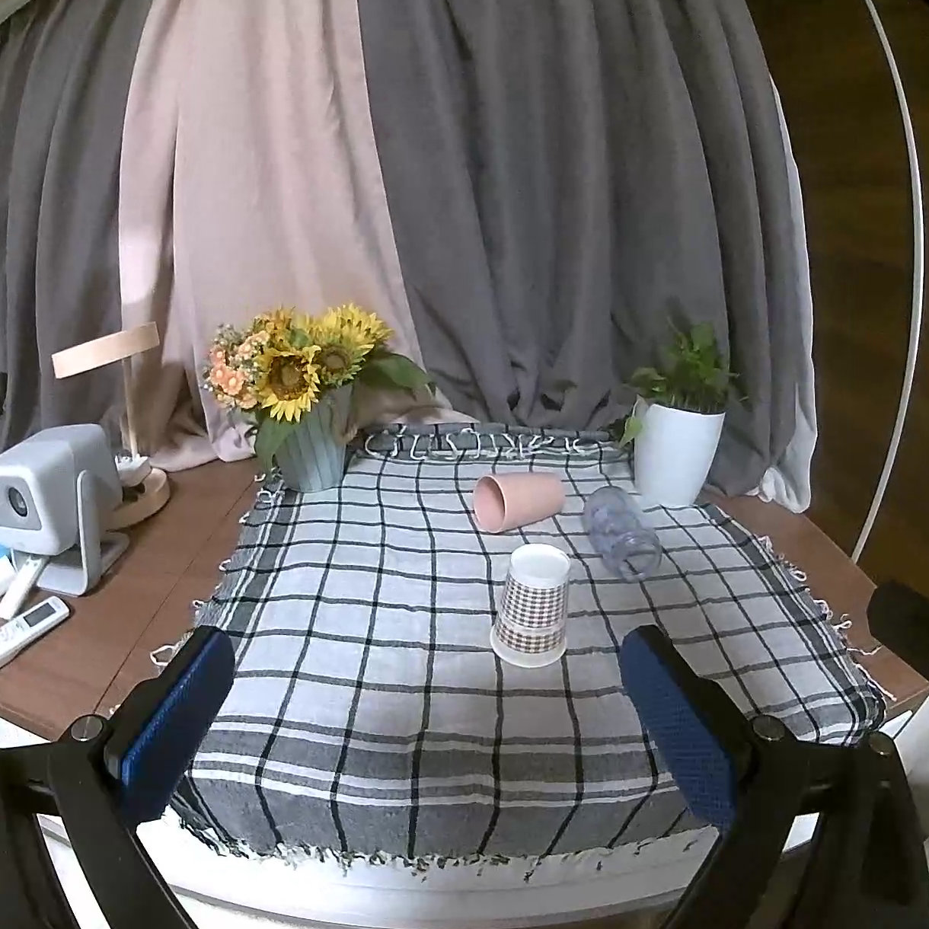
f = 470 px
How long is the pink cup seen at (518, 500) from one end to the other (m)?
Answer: Estimated 0.123 m.
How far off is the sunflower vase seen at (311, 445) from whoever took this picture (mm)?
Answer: That's 658 mm.
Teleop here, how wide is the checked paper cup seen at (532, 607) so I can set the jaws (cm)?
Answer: Close to 6.0 cm.
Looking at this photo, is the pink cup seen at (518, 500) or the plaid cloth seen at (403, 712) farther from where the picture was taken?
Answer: the pink cup
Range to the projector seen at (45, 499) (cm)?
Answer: It's 39.1 cm away.
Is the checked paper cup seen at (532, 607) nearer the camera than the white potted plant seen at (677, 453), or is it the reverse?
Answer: Closer: the checked paper cup
